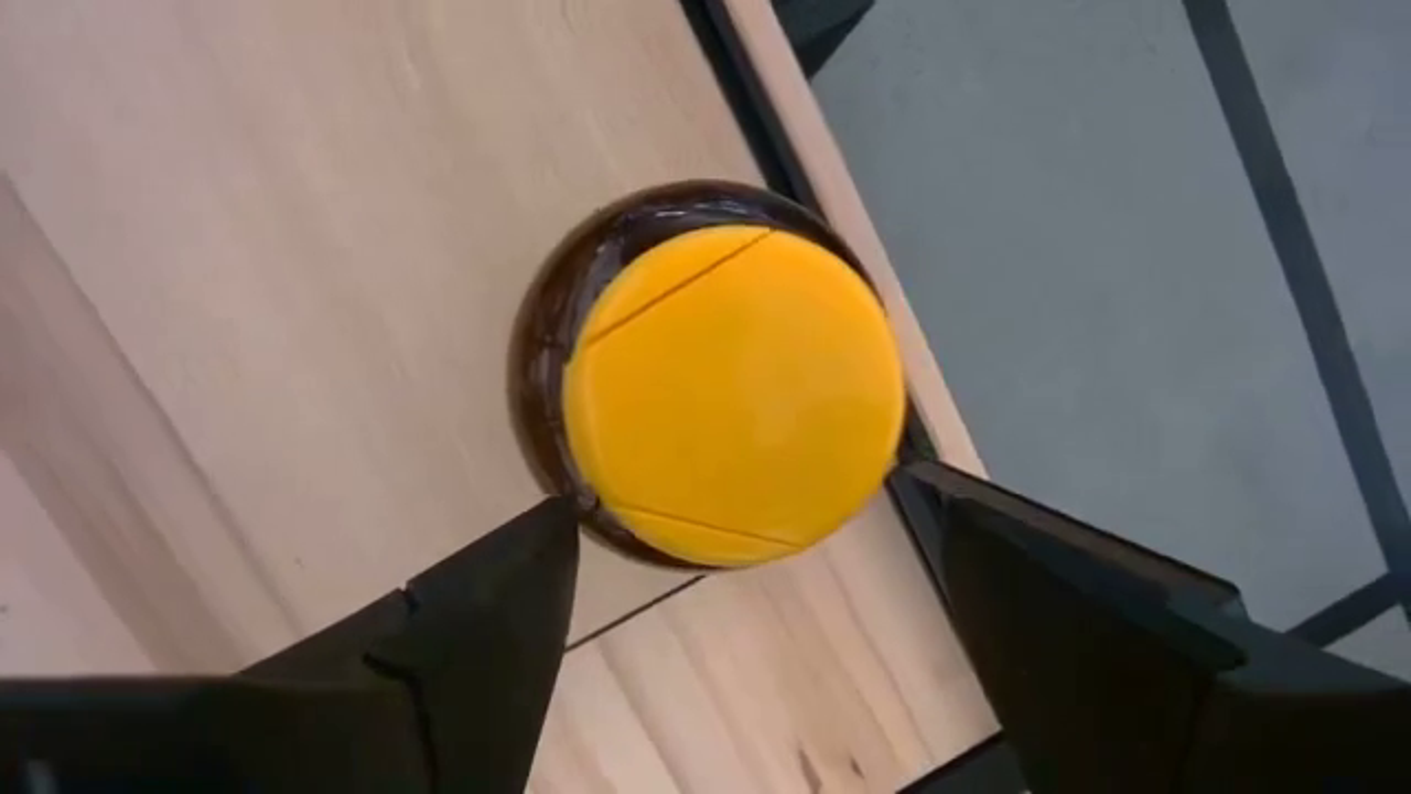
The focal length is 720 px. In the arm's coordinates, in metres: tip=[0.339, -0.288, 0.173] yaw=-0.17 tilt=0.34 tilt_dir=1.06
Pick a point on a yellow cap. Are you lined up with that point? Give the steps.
Yellow cap: at (737, 393)
Where the gripper would land: (768, 522)
Gap right in the image ≈ -0.007 m
Gap up in the image ≈ 0.020 m
Image right, in the arm's axes = (cos(yaw), sin(yaw)) = (cos(-0.17), sin(-0.17)) = (0.986, -0.169)
Image up, in the arm's axes = (-sin(yaw), cos(yaw)) = (0.169, 0.986)
Move = gap right · image right + gap up · image up = -0.007 · (0.986, -0.169) + 0.020 · (0.169, 0.986) = (-0.004, 0.021) m
New position = tip + move = (0.339, -0.288) + (-0.004, 0.021) = (0.335, -0.267) m
Distance to move = √((-0.004)² + 0.021²) = 0.021 m
Lined up (within 0.02 m)? 0.021 ≥ 0.02, so no
